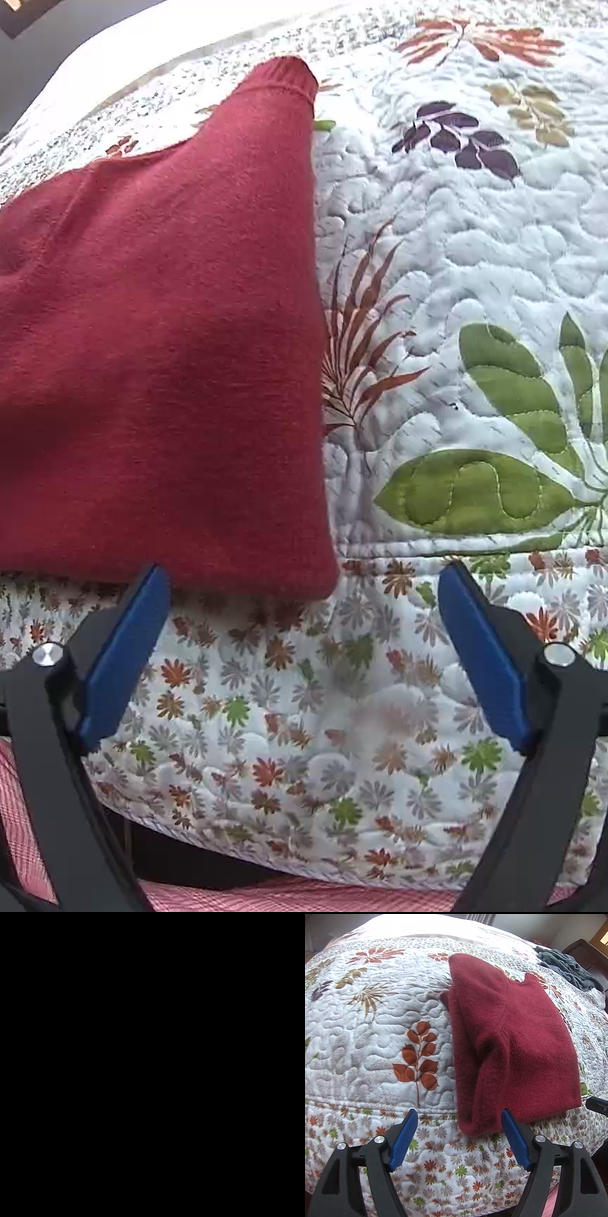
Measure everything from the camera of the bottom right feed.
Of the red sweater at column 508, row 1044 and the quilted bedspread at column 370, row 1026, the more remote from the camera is the quilted bedspread.
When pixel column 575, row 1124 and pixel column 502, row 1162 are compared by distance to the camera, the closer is pixel column 502, row 1162.
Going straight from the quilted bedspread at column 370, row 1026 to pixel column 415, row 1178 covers eight inches.
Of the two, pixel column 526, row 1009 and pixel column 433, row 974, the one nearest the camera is pixel column 526, row 1009.
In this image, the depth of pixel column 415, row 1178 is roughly four inches.
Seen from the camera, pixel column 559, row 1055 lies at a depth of seven inches.
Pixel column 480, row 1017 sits six inches from the camera.
